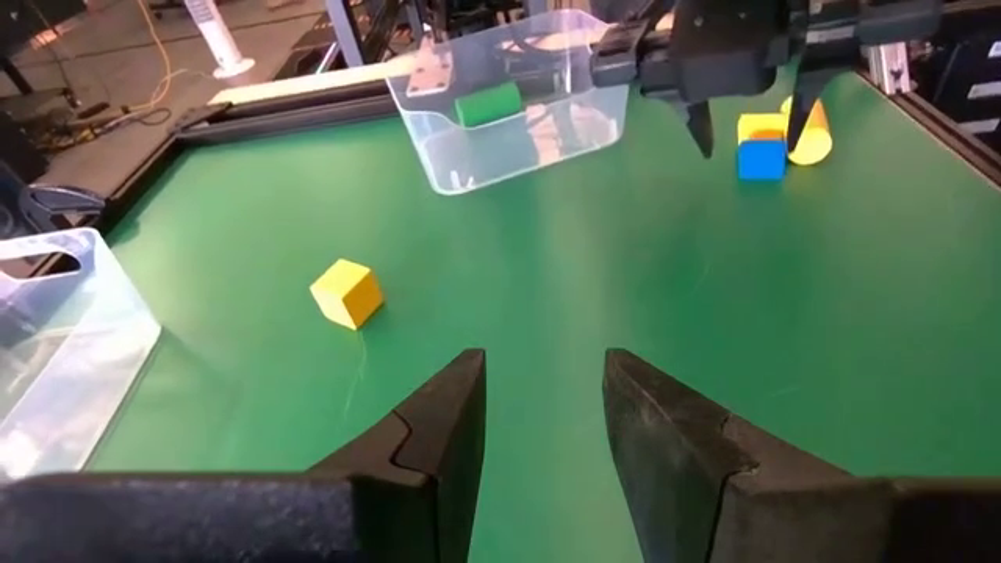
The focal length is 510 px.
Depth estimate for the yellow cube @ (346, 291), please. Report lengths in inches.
Approx. 12.5 inches.
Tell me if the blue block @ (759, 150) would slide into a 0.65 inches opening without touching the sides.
No.
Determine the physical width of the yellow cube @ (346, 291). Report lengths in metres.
Approx. 0.045 metres.
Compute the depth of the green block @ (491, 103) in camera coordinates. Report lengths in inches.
Approx. 18.6 inches.
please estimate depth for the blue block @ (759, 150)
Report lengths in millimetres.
Approx. 368 millimetres.
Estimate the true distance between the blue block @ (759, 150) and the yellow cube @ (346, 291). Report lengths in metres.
Approx. 0.307 metres.
